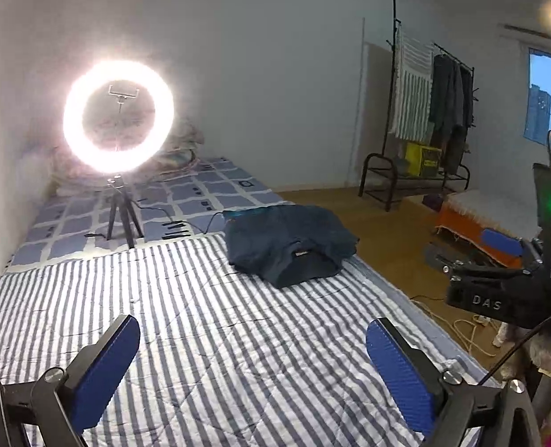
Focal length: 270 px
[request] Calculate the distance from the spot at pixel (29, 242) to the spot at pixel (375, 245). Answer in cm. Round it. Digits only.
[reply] 168
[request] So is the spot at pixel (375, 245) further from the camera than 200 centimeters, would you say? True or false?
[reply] false
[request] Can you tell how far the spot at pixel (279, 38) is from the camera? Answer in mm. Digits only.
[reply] 1564
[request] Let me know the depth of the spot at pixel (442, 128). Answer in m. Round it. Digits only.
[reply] 1.91
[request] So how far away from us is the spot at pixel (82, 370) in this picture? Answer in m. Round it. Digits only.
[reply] 0.07
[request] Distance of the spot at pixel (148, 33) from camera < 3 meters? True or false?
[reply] true
